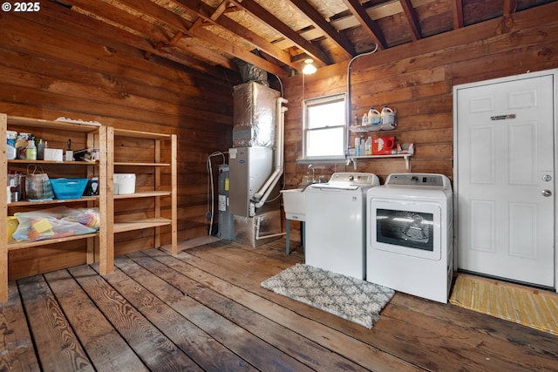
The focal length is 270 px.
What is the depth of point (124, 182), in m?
2.973
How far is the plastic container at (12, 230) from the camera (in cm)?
234.0
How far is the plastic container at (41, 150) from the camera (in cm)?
246.1
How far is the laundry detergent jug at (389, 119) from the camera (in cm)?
304.5
